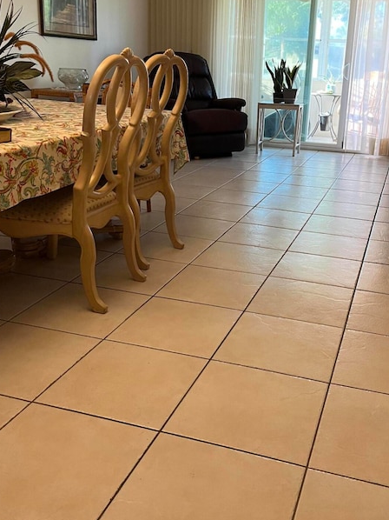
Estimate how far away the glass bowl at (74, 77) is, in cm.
502.0
